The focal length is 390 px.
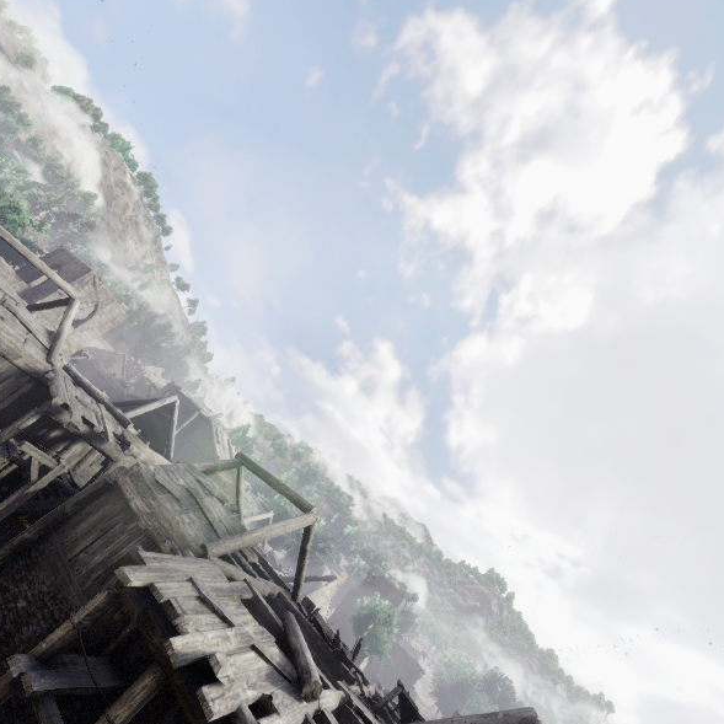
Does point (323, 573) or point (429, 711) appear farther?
point (429, 711)

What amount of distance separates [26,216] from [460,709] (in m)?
72.1

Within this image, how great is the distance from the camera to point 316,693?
8472mm

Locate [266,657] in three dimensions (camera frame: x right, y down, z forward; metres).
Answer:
(-2.16, 6.62, 8.85)

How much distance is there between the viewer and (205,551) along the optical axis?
11459 millimetres

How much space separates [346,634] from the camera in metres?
48.0

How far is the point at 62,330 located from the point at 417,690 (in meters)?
83.5

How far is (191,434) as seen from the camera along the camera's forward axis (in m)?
44.4

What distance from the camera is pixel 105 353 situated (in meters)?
56.5

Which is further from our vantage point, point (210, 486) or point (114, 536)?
point (210, 486)

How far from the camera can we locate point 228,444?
48.3 m

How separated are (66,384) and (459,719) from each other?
19.8 metres

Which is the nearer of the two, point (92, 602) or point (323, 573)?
point (92, 602)

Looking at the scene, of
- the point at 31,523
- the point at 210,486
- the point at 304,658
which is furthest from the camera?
the point at 31,523

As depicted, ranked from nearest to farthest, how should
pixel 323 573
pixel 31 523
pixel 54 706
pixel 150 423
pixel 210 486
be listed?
pixel 54 706, pixel 210 486, pixel 31 523, pixel 150 423, pixel 323 573

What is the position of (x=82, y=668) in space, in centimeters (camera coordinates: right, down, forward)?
(-641, 703, 904)

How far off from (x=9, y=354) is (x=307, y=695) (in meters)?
17.5

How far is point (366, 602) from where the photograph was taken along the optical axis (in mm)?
41633

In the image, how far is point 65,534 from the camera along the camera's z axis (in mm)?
12490

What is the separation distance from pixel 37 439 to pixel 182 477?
9.23 meters

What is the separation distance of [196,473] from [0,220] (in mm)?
35537

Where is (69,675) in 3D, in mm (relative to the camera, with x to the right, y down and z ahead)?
(-6306, 6755, 8484)

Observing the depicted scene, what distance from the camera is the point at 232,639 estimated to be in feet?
27.8
